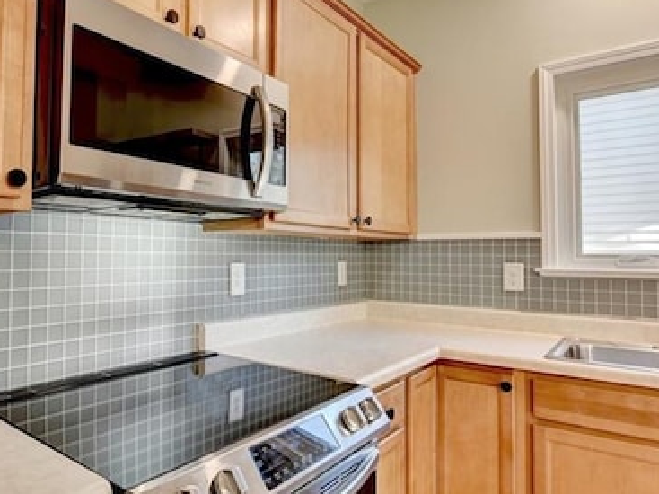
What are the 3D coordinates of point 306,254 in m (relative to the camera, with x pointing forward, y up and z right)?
(2.24, -0.03, -0.12)

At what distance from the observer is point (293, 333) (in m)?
2.09

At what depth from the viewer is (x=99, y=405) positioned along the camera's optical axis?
109 cm

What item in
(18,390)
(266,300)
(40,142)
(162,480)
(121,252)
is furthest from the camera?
(266,300)

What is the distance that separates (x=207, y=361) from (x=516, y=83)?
1.90 m

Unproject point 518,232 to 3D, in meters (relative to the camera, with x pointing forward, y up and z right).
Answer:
(2.37, 0.07, 0.84)

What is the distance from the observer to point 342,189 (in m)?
1.93

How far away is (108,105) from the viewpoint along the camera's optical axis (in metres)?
0.96

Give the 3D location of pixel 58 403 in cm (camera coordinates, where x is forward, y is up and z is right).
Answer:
(108, -37, -65)

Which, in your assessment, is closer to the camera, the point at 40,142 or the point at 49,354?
the point at 40,142

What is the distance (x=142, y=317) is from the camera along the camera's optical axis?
1.47m

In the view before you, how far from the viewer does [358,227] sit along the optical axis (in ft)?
6.67

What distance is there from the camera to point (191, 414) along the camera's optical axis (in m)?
1.06

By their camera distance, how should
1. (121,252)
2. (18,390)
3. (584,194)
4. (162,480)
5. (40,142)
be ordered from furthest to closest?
(584,194) > (121,252) > (18,390) > (40,142) > (162,480)

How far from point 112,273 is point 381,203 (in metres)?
1.25

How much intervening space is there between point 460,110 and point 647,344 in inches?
50.5

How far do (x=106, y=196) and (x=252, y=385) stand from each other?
2.08ft

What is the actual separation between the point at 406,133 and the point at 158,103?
5.39 feet

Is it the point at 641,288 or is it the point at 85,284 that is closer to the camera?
the point at 85,284

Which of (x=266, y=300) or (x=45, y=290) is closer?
(x=45, y=290)

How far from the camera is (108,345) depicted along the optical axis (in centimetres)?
136

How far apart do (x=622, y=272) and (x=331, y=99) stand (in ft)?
4.47

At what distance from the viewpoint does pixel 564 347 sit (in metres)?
2.03
